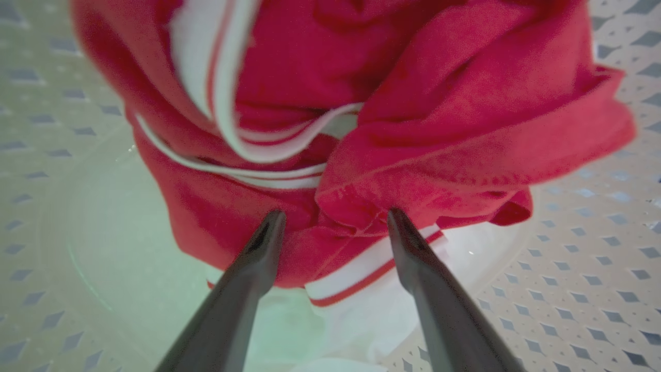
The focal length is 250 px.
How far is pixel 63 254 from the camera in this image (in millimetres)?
120

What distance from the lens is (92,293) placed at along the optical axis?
125 mm

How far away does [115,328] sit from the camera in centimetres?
13.1

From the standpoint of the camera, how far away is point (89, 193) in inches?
4.62

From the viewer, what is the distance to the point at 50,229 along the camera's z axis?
0.116 m

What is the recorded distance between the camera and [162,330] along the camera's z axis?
0.143m
